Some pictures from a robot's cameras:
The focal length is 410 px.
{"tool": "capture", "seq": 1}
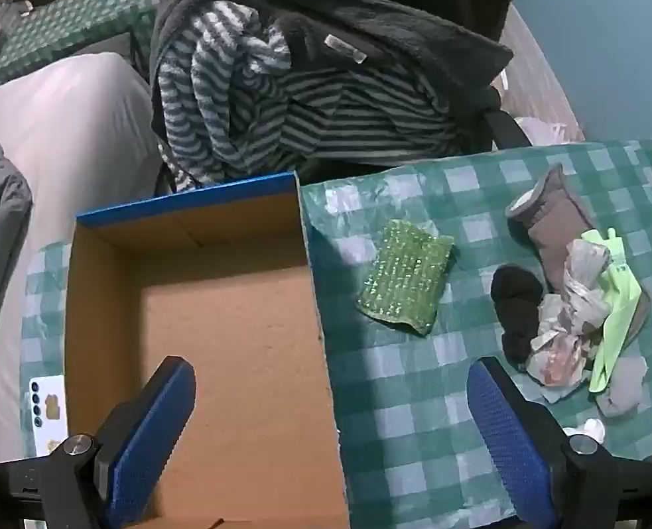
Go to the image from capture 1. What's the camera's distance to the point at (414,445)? Roughly 35.5 centimetres from the viewpoint.
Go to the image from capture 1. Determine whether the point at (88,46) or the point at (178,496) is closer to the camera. It's the point at (178,496).
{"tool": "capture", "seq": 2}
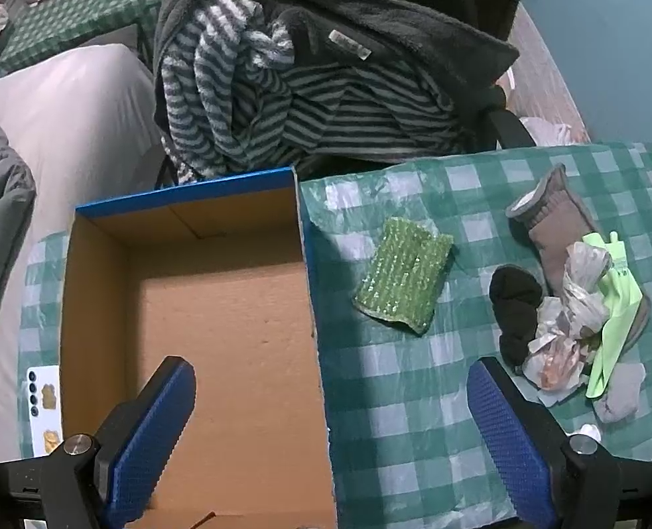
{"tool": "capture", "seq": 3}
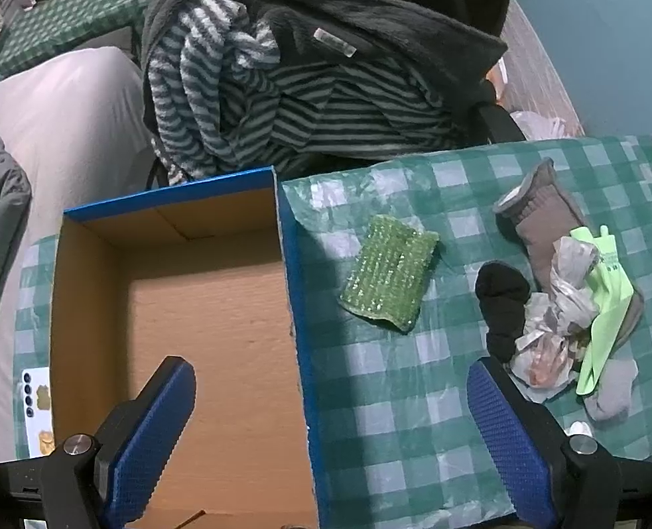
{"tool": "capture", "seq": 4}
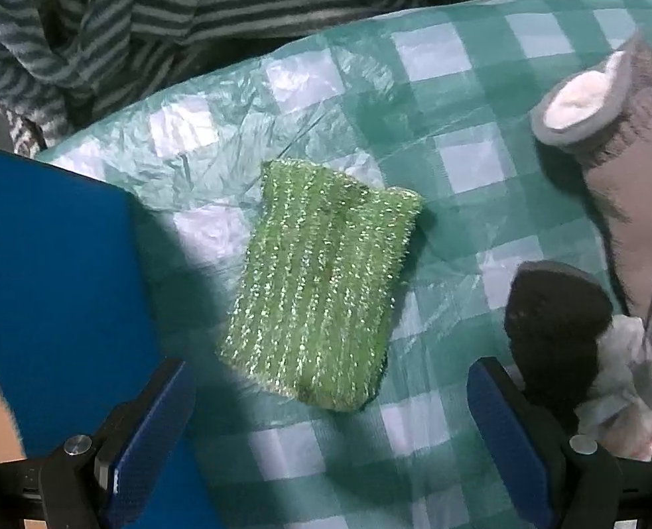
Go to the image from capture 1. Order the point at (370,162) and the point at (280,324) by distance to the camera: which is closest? The point at (280,324), I think.
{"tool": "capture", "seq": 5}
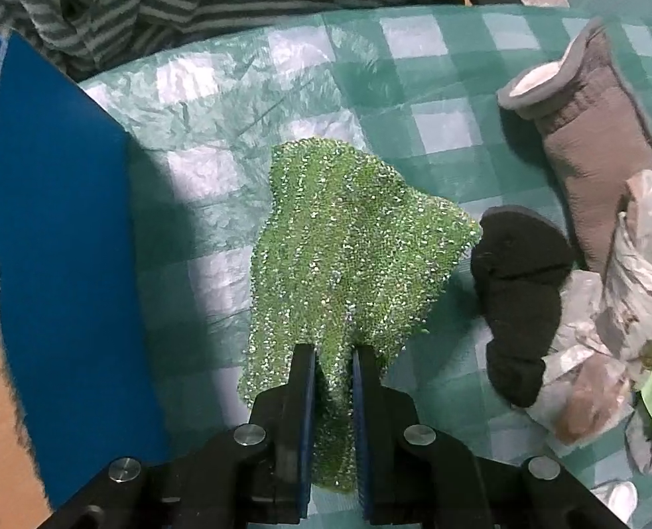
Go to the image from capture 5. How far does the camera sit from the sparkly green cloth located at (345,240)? 12.1 centimetres.
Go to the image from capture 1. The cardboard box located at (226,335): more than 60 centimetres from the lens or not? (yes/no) No
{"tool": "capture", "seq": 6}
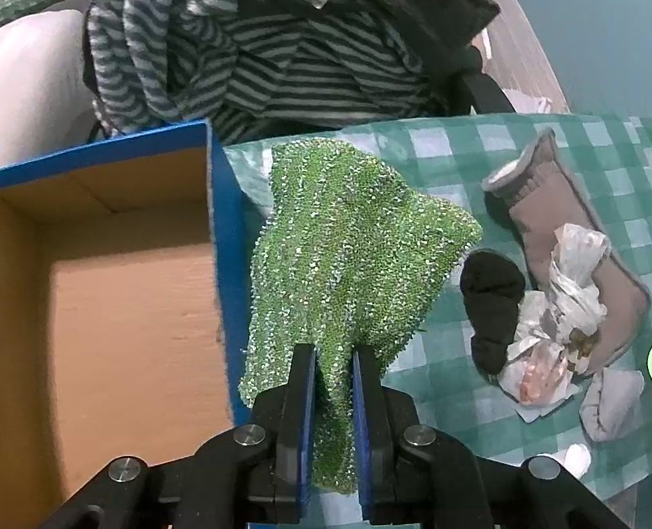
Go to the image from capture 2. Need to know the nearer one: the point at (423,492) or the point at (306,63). the point at (423,492)
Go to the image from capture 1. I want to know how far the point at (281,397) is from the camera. 38.0 centimetres.
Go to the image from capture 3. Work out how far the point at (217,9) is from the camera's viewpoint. Around 40.4 centimetres.
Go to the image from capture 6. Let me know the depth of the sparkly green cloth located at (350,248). Estimated at 12.0 centimetres.
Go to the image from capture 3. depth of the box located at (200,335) The depth is 40.5 centimetres.
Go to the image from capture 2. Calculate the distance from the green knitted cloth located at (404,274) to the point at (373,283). About 3.2 centimetres apart.
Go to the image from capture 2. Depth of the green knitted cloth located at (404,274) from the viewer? The green knitted cloth located at (404,274) sits about 39.2 centimetres away.
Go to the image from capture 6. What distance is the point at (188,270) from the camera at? It's roughly 32.8 centimetres from the lens.
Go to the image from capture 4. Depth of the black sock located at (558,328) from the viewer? 15.0 centimetres, roughly.
